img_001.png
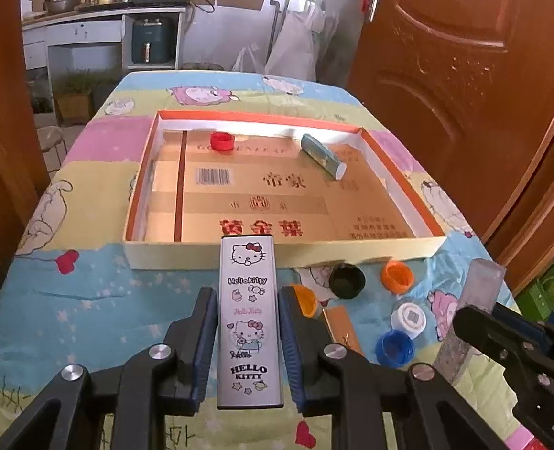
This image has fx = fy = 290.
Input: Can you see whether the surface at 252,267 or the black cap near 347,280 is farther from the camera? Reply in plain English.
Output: Seen from the camera, of the surface at 252,267 and the black cap near 347,280 the further one is the black cap near 347,280.
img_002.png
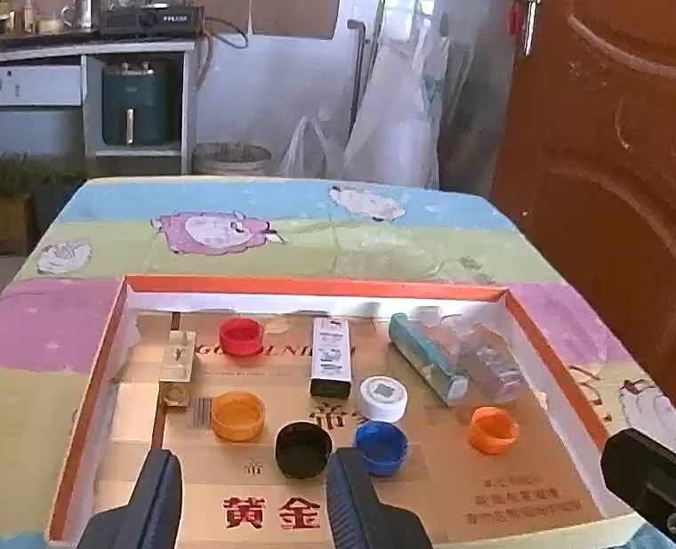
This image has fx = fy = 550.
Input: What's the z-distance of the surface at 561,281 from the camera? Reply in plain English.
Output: The distance from the camera to the surface at 561,281 is 0.552 meters.
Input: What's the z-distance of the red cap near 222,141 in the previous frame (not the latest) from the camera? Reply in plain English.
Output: From where the picture was taken, the red cap near 222,141 in the previous frame (not the latest) is about 0.362 meters away.
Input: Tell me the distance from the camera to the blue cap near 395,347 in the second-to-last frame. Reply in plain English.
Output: The blue cap near 395,347 in the second-to-last frame lies at roughly 0.201 meters from the camera.
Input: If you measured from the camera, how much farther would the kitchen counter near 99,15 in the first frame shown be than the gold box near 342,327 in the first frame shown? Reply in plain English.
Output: The depth gap between the gold box near 342,327 in the first frame shown and the farther kitchen counter near 99,15 in the first frame shown is 0.849 meters.
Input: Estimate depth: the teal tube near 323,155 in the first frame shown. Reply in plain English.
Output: The teal tube near 323,155 in the first frame shown lies at roughly 0.354 meters from the camera.
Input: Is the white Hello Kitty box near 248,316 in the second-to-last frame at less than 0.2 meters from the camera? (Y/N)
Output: Y
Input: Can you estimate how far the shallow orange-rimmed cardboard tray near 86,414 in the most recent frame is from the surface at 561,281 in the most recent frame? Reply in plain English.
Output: The vector from the surface at 561,281 in the most recent frame to the shallow orange-rimmed cardboard tray near 86,414 in the most recent frame has a length of 0.479 meters.
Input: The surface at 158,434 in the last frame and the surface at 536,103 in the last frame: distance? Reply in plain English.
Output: As the crow flies, the surface at 158,434 in the last frame to the surface at 536,103 in the last frame is 0.986 meters.
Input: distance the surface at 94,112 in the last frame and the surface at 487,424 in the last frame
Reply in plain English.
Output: The direct distance between the surface at 94,112 in the last frame and the surface at 487,424 in the last frame works out to 1.677 meters.
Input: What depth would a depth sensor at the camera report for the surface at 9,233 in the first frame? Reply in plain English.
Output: Relative to the camera, the surface at 9,233 in the first frame sits at a depth of 0.184 meters.
